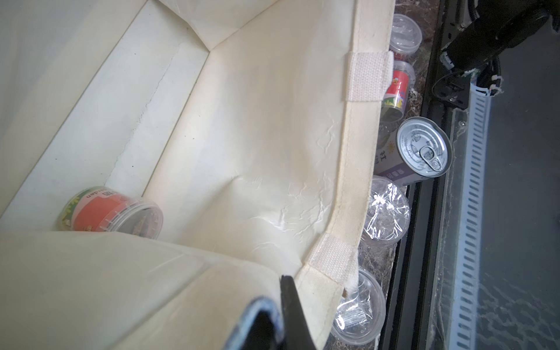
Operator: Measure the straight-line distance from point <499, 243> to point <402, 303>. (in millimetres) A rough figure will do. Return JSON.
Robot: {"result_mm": 195}
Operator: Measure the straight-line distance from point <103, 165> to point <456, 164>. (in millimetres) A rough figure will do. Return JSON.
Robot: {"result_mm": 541}
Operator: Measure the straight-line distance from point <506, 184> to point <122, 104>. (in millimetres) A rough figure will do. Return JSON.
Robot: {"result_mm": 624}
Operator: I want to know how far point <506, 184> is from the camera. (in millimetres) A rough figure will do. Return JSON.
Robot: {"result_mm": 340}
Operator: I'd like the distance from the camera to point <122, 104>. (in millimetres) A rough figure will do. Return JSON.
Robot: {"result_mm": 266}
